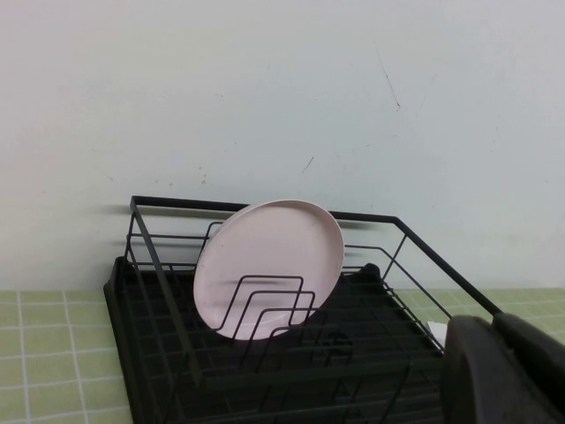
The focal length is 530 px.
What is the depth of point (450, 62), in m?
0.75
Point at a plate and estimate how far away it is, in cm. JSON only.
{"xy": [291, 238], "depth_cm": 62.4}
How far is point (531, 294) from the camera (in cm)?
105.1
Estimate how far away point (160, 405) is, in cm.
52.3
